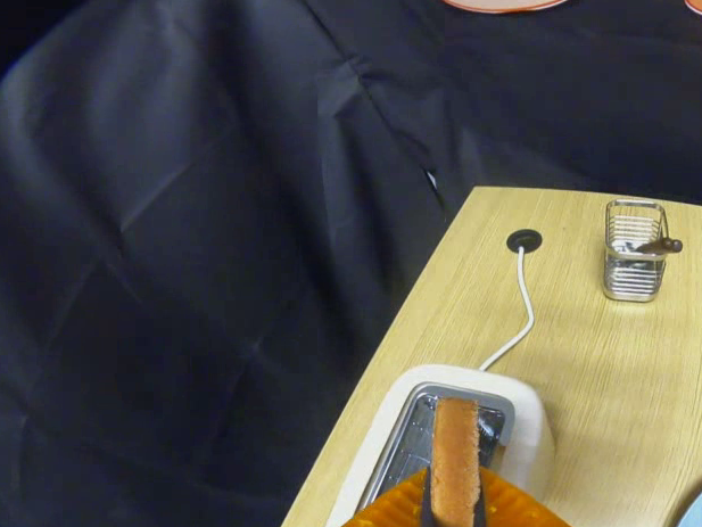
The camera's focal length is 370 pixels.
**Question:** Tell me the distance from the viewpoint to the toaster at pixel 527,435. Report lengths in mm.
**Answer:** approx. 186mm

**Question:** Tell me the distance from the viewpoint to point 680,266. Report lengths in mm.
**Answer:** approx. 355mm

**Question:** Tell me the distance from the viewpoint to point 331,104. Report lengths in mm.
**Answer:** approx. 781mm

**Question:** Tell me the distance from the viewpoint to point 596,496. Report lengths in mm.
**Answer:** approx. 227mm

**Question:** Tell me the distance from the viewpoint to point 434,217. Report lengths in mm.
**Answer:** approx. 983mm

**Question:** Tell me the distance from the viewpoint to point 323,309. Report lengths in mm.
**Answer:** approx. 876mm

